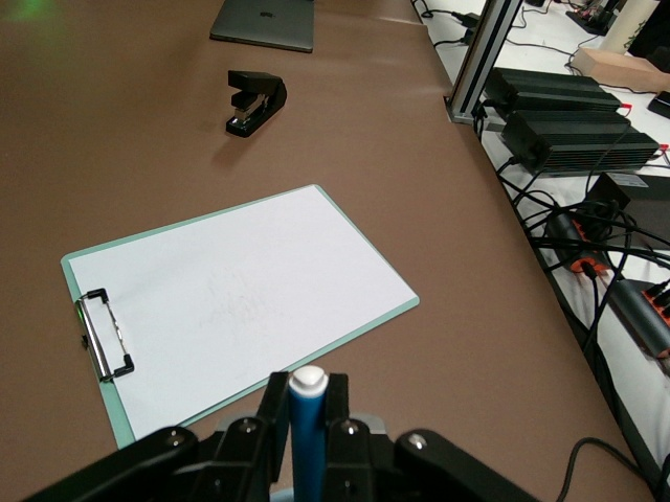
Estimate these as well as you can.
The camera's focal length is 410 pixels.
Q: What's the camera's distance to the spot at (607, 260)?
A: That's 52.8 centimetres.
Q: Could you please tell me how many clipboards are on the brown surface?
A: Just one clipboard
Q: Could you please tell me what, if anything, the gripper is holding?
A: The gripper is holding a blue marker-like object with a white end.
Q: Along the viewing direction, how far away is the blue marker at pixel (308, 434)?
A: 14.2 centimetres from the camera.
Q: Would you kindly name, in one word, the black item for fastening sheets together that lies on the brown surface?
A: Stapler
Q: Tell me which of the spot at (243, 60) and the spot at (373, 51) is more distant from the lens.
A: Looks like the spot at (373, 51).
